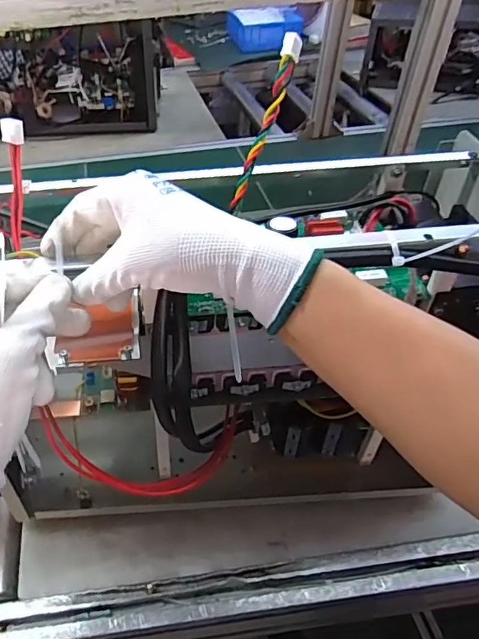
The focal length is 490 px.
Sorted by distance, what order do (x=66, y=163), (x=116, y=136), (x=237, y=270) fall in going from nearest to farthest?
(x=237, y=270) < (x=66, y=163) < (x=116, y=136)

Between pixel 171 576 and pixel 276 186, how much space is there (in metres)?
0.822

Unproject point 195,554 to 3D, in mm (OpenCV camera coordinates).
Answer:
(-49, 237, 487)

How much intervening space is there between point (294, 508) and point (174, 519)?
12.8 cm

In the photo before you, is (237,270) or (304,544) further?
(304,544)

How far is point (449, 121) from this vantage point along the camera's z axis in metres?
1.405

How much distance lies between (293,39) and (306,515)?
0.439 meters

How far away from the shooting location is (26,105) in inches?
49.15

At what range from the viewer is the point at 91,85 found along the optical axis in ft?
4.028

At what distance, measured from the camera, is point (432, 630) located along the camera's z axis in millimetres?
1068

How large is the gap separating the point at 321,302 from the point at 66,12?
664 millimetres

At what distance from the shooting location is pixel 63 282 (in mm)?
279

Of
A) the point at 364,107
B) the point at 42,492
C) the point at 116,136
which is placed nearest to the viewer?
the point at 42,492

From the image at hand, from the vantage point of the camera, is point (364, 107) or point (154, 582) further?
point (364, 107)

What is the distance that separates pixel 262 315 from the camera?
0.289m

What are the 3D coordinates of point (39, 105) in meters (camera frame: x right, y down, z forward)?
(-0.547, -0.575, 1.253)

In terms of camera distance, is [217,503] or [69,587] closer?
[69,587]

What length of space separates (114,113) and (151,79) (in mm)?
155

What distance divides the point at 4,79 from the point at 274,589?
4.408 feet

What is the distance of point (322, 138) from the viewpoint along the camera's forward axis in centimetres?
126.7

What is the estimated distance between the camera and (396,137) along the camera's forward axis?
92.2 centimetres

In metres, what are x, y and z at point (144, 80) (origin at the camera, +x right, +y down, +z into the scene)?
(-0.251, -0.595, 1.213)

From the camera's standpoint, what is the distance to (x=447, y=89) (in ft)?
4.787
